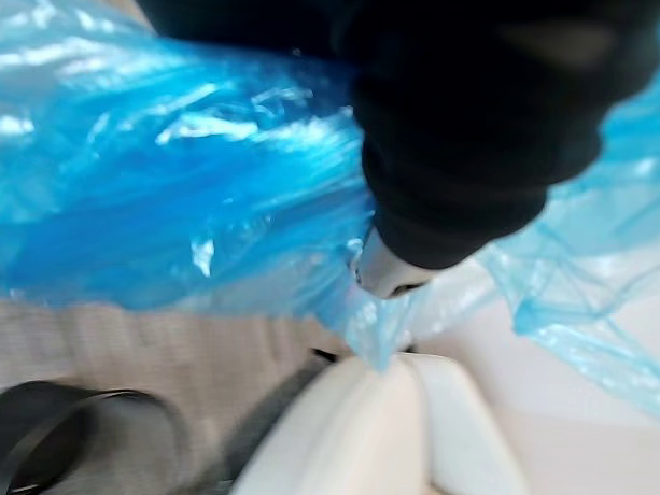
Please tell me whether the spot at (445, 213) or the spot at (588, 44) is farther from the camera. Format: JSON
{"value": "spot at (445, 213)"}
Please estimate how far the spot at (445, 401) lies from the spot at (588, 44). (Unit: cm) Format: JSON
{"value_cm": 102.6}
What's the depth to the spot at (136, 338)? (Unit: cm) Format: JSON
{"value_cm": 65.9}
